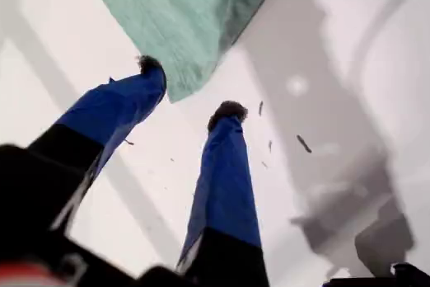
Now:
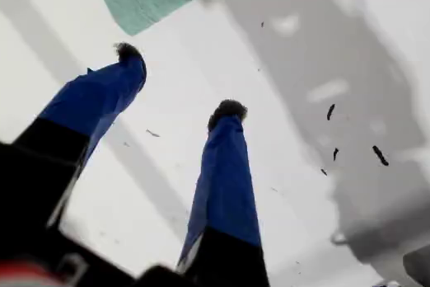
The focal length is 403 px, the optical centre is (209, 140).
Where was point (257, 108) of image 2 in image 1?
[209, 109]
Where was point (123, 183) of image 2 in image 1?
[105, 192]
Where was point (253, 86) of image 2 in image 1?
[204, 89]
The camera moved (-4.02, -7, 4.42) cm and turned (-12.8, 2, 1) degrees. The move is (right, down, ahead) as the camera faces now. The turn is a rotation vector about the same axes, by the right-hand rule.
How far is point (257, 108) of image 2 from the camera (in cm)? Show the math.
Same point in image 1: (209, 109)
Lens distortion: small
With the camera's turn undone = (209, 109) rotated by (12.8, -2, -1) degrees = (193, 15)
Disparity in y = 15 - 108 = -93 px
Pixels from centre = 15 - 140 = -125 px
Depth = (focal length * move down - pixels from centre * move ahead) / disparity = (403 * (-7) - (-125) * 4.42) / (-93) = (-2821 - (-552.5)) / (-93) = -2268.5 / (-93) = 24.4 cm
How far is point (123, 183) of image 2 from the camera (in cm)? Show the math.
Same point in image 1: (105, 192)
Lens distortion: small
With the camera's turn undone = (105, 192) rotated by (12.8, -2, -1) degrees = (90, 104)
Disparity in y = 104 - 183 = -79 px
Pixels from centre = 104 - 140 = -36 px
Depth = (focal length * move down - pixels from centre * move ahead) / disparity = (403 * (-7) - (-36) * 4.42) / (-79) = (-2821 - (-159.12)) / (-79) = -2661.88 / (-79) = 33.7 cm
